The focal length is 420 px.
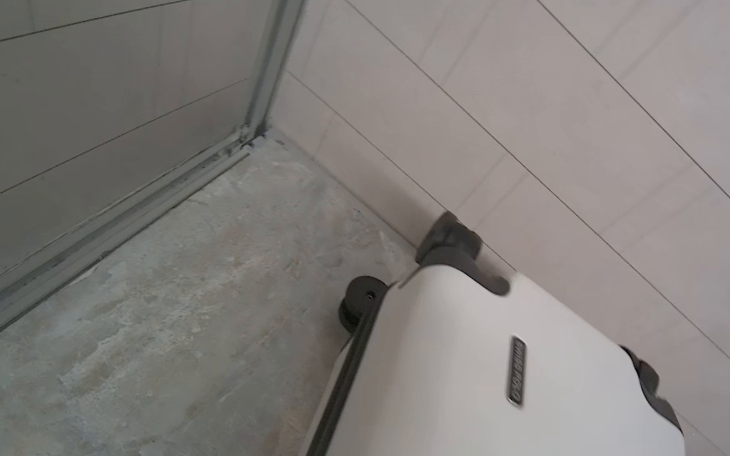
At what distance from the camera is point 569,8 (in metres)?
0.446

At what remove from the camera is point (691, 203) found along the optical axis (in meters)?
0.467

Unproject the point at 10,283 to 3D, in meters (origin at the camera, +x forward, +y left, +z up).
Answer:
(0.395, 0.294, -0.047)

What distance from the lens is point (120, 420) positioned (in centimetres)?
35.8

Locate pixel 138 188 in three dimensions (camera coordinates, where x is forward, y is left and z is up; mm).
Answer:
(515, 246, 36)

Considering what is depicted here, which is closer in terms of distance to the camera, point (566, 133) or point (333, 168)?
point (566, 133)

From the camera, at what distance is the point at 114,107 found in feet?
1.424

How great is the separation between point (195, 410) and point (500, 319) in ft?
0.916

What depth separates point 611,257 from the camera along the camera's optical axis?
21.07 inches

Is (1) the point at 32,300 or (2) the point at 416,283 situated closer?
(2) the point at 416,283

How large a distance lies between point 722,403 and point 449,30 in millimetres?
650

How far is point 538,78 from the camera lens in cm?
48.5

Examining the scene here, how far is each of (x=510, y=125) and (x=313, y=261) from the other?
292 mm

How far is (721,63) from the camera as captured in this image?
40.9 cm

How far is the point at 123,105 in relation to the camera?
0.442m

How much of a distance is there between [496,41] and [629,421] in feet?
1.306

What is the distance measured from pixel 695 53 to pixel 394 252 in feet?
1.345

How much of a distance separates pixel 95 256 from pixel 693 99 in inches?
24.69

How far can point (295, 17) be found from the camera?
1.870 feet

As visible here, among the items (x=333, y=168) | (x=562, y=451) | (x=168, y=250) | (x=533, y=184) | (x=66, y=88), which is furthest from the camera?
(x=333, y=168)

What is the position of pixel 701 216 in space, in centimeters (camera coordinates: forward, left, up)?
(46.8, -41.5, 1.3)

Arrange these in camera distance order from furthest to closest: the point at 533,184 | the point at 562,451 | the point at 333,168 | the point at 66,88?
the point at 333,168 → the point at 533,184 → the point at 66,88 → the point at 562,451

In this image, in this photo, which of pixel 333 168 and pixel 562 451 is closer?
pixel 562 451
